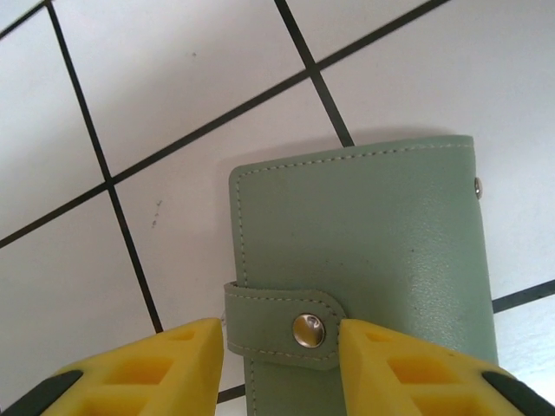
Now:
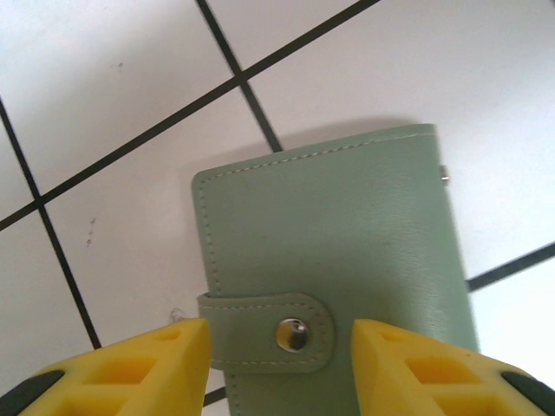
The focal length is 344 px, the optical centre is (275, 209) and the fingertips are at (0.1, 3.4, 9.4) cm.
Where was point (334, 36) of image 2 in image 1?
[405, 33]
